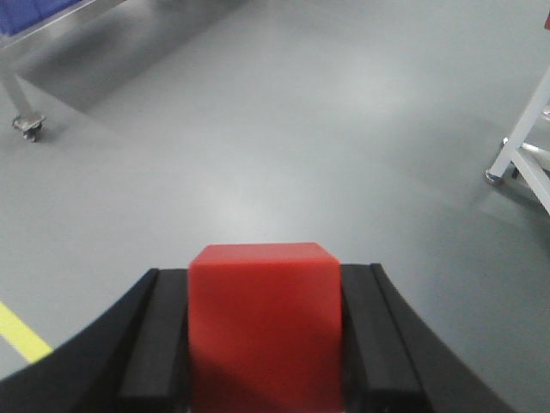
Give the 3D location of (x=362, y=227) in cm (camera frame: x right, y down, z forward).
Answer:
(30.7, 12.6, 134.3)

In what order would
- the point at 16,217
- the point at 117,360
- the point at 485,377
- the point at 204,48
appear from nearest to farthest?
the point at 117,360
the point at 485,377
the point at 16,217
the point at 204,48

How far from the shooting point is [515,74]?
181.6 centimetres

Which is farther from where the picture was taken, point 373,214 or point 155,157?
point 155,157

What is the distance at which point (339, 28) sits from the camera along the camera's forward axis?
2.07 metres

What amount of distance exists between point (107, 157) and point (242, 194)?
520mm

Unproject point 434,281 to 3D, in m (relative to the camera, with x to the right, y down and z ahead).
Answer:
(0.487, 0.271, 1.226)

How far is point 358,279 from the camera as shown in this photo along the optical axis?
0.350ft

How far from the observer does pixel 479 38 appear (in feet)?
6.54

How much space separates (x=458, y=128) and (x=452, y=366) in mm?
1716

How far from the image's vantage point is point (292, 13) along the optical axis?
85.10 inches

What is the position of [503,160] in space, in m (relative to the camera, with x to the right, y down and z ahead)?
(0.780, -0.090, 1.398)

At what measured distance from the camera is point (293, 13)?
2161mm

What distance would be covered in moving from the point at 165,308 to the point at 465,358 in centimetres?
119.7

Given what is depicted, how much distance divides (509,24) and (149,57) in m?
1.72

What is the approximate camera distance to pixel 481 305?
1178 mm

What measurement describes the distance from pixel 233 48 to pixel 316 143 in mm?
700

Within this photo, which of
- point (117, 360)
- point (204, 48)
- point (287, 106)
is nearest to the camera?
point (117, 360)

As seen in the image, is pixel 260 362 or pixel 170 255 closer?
pixel 260 362

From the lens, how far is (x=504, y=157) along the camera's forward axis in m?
1.39

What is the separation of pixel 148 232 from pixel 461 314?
0.94 metres

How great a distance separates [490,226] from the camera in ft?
4.41

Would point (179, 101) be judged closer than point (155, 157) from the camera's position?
No
